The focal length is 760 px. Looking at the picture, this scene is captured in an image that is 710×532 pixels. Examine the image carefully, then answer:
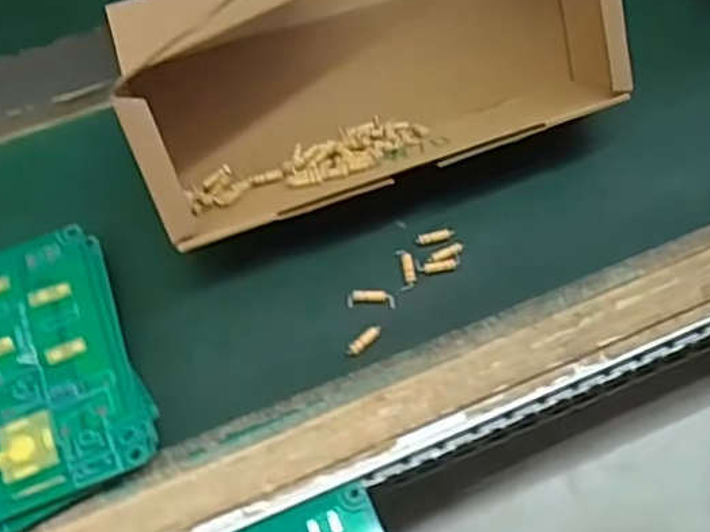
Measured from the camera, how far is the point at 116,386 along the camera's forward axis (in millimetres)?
374

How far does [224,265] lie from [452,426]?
155 millimetres

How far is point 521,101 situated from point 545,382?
171 mm

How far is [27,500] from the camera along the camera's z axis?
0.352 metres

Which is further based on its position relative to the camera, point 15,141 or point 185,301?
point 15,141

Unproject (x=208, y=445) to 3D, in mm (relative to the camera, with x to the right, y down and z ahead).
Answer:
(-71, 88, 375)

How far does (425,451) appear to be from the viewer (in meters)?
0.379

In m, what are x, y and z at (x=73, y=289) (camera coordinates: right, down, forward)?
(-0.146, 0.012, 0.405)

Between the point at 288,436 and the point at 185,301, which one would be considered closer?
the point at 288,436

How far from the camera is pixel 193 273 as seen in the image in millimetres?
429

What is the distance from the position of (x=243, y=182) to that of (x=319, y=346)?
0.356 ft

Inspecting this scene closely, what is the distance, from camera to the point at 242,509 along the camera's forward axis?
0.367m

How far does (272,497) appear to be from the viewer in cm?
36.9

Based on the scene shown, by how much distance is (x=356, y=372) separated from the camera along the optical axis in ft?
1.276

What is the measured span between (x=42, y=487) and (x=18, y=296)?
10.5 cm

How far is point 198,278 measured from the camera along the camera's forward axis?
427 mm

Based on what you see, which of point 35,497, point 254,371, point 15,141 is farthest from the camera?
point 15,141

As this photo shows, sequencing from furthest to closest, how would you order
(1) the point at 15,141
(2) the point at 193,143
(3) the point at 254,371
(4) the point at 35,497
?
1. (1) the point at 15,141
2. (2) the point at 193,143
3. (3) the point at 254,371
4. (4) the point at 35,497

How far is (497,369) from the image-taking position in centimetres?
38.5

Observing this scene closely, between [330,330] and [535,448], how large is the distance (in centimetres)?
18.4

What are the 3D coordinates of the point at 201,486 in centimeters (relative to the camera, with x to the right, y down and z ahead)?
(-7.3, 10.6, 36.8)

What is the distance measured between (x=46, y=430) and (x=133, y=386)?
0.043 meters
